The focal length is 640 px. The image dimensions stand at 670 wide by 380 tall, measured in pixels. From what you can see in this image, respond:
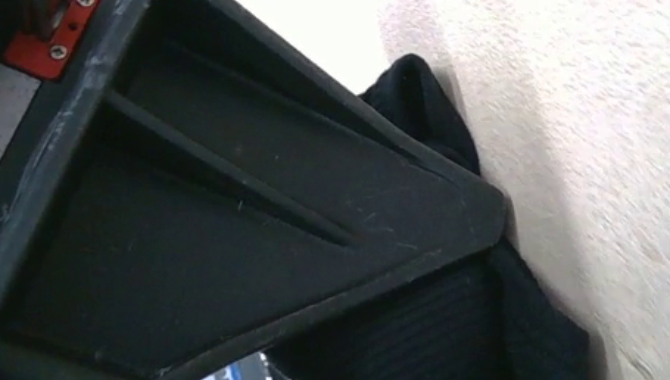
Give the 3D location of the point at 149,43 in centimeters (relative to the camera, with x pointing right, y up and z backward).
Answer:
(-2.9, 2.3, -10.7)

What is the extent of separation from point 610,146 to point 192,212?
71mm

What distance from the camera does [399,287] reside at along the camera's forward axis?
0.119 meters

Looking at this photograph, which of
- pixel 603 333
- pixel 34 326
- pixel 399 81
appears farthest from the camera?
pixel 399 81

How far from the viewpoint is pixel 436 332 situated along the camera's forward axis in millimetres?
119

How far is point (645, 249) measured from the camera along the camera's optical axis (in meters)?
0.103

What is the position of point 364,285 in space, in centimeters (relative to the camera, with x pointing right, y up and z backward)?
(0.5, -1.7, -11.2)

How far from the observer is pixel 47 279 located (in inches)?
3.76

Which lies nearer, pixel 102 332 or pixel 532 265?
pixel 102 332

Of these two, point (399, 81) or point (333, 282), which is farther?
point (399, 81)

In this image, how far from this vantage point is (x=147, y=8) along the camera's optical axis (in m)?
0.102

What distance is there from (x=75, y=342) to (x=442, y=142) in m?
0.084

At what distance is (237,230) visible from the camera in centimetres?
10.8

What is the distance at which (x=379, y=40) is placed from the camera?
17.2cm

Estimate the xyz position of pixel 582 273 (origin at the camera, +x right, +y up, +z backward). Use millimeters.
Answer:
(47, -16, -118)

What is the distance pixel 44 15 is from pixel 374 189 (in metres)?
0.058

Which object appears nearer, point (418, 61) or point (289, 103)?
point (289, 103)

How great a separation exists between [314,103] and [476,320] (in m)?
0.051

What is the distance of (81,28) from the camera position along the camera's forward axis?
0.331 ft

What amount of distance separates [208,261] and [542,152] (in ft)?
0.217

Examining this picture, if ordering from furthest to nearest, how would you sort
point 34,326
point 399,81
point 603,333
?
point 399,81, point 603,333, point 34,326

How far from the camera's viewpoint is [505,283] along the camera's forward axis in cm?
12.6
